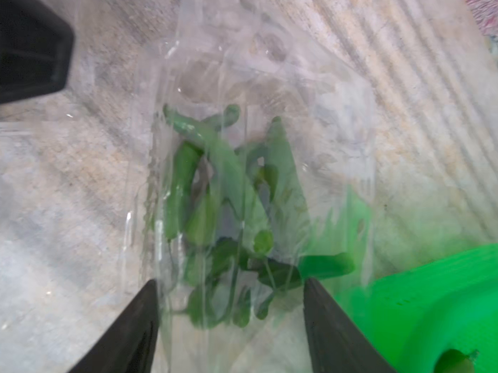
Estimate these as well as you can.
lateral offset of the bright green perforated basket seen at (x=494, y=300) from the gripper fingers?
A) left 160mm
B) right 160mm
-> B
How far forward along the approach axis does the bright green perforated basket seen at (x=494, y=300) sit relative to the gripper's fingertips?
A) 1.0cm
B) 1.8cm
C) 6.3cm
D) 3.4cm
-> D
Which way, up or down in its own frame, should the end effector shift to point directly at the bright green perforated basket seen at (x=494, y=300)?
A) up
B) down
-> B
